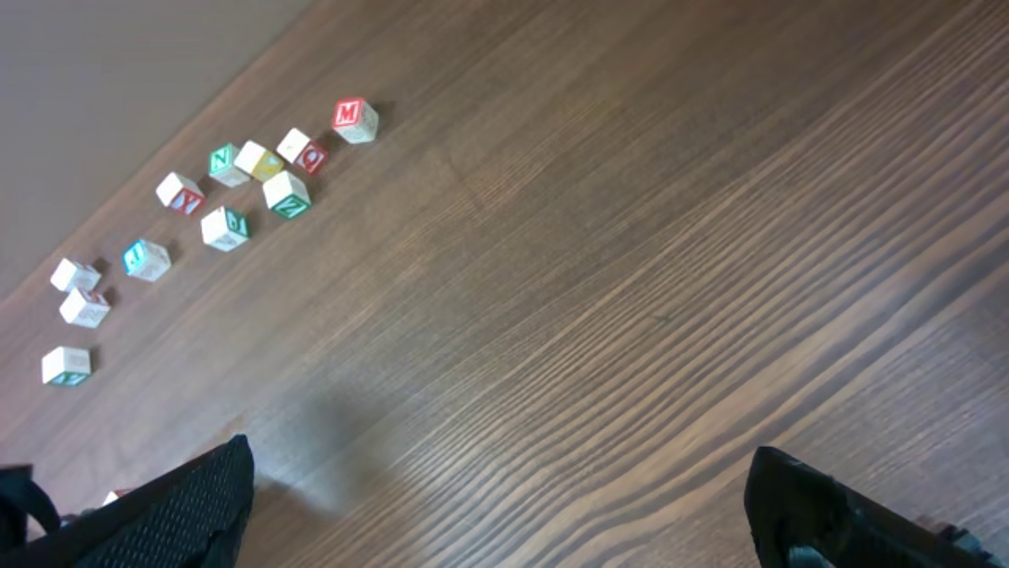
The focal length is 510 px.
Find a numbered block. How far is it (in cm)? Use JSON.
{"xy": [355, 117], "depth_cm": 48.4}
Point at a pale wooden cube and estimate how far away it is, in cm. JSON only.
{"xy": [74, 275], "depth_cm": 56.3}
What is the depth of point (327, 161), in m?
0.52
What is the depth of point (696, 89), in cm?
41.1
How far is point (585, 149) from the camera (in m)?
0.43
